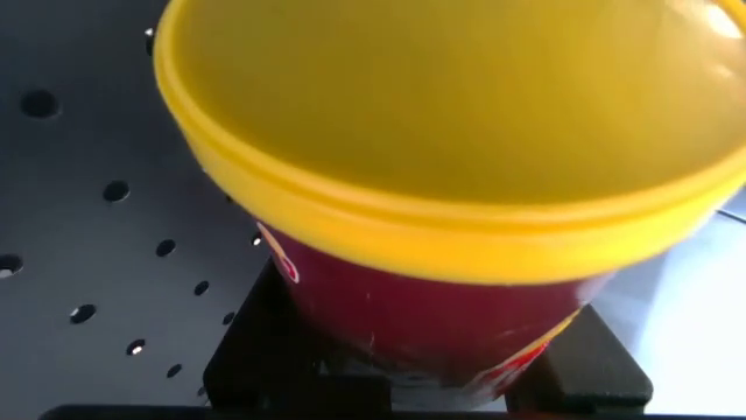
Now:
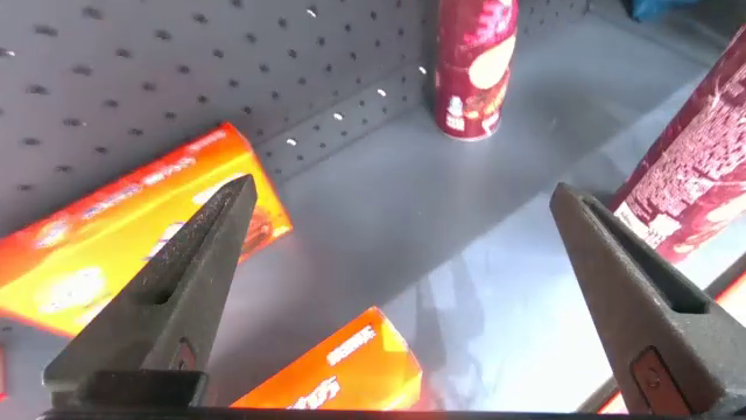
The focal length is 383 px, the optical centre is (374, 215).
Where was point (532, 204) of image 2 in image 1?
out of view
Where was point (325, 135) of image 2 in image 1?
out of view
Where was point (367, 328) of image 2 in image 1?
out of view
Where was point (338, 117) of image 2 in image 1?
out of view
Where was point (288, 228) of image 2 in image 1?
out of view
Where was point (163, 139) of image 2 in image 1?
out of view
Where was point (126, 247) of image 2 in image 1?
out of view
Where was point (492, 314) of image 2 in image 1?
out of view
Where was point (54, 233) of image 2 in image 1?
out of view
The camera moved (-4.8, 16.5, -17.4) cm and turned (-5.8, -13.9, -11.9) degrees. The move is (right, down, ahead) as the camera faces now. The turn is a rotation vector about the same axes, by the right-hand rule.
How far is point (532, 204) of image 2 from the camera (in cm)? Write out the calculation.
Same point in image 1: out of view, so can't triangulate
Depth by eye ≈ 32.5 cm
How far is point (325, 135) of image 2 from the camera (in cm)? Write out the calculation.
Same point in image 1: out of view, so can't triangulate
Depth by eye ≈ 34.4 cm
